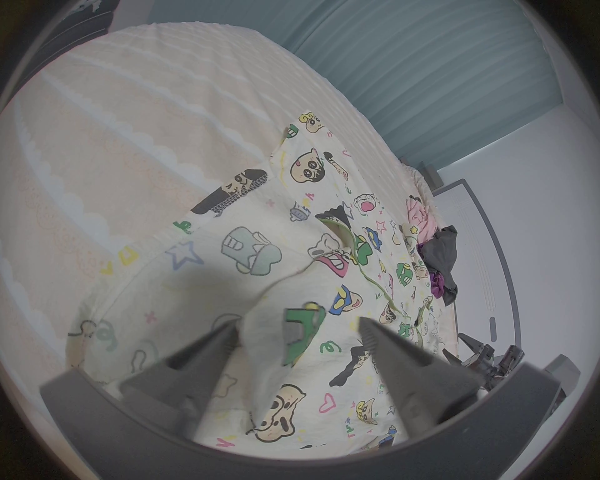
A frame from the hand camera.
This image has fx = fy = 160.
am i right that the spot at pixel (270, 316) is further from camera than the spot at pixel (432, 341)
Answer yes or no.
No.
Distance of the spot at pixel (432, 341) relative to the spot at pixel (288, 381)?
Roughly 49.4 cm.
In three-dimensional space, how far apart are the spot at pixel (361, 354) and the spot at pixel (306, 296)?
Looks like 10.8 cm.
